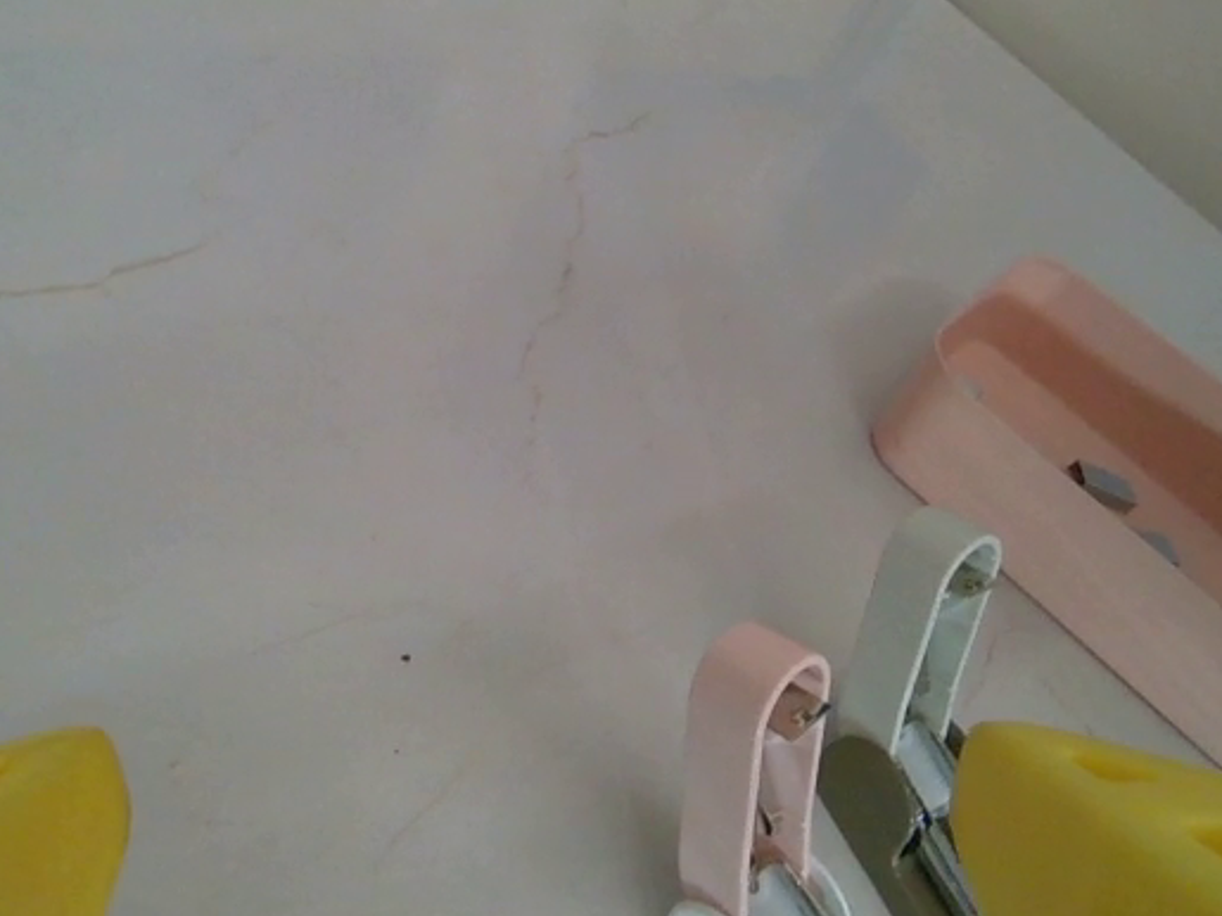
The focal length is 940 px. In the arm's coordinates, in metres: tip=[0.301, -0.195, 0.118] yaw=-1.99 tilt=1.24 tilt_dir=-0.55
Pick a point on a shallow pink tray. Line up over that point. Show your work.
Shallow pink tray: at (1092, 454)
Where the gripper would land: below the picture
Offset right in the picture ≈ 0.268 m
Offset up in the picture ≈ 0.206 m
Picture right, in the arm's axes = (cos(yaw), sin(yaw)) = (cos(-1.99), sin(-1.99)) = (-0.407, -0.913)
Picture up, in the arm's axes = (-sin(yaw), cos(yaw)) = (0.913, -0.407)
Move = offset right × picture right + offset up × picture up = 0.268 × (-0.407, -0.913) + 0.206 × (0.913, -0.407) = (0.079, -0.329) m
New position = tip + move = (0.301, -0.195) + (0.079, -0.329) = (0.380, -0.524) m
Length of the move = √(0.079² + (-0.329)²) = 0.338 m
Lined up before the move (within 0.02 m)? 0.338 ≥ 0.02, so no
